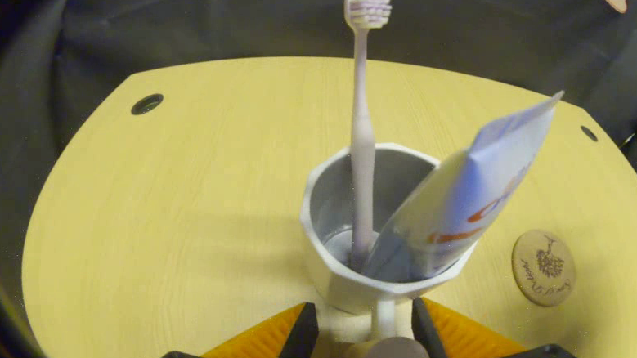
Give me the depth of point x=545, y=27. 32.0 centimetres.
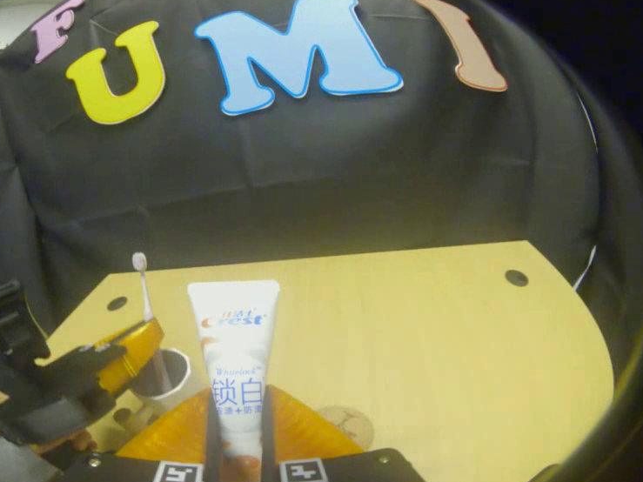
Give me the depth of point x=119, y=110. 54.5 centimetres.
